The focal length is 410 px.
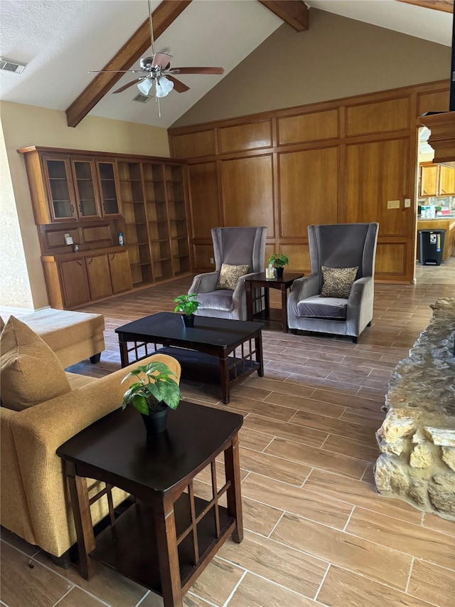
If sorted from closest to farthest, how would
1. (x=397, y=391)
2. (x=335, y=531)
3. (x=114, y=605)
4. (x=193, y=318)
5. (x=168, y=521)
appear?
(x=168, y=521) → (x=114, y=605) → (x=335, y=531) → (x=397, y=391) → (x=193, y=318)

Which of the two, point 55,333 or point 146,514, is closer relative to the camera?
point 146,514

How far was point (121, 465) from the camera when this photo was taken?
52.1 inches

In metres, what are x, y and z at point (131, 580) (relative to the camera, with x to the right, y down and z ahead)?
(-0.33, 0.95, 1.42)

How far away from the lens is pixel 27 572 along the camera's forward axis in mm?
1600

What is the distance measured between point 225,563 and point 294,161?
6.53 metres

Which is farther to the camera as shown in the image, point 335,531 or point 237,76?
point 237,76

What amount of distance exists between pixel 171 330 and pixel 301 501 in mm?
1619

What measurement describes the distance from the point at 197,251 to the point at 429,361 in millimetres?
6344

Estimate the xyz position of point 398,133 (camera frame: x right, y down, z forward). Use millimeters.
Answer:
(2538, -2522, 6125)

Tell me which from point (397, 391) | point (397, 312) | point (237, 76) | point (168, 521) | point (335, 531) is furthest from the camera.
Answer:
point (237, 76)

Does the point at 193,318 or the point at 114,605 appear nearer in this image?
the point at 114,605

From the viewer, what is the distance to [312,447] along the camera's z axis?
2348 millimetres

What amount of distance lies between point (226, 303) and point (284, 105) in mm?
4268

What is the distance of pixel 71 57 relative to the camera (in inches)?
205

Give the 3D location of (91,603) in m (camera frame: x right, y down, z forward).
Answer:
(-0.48, 1.07, 1.47)

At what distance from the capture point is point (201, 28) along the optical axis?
19.6 feet

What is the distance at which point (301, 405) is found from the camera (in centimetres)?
284

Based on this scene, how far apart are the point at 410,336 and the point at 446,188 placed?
7891 mm

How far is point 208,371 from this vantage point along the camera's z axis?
10.7ft

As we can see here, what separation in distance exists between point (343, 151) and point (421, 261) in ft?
11.2

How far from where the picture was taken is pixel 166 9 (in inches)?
198

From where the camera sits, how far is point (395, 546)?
1.66 metres
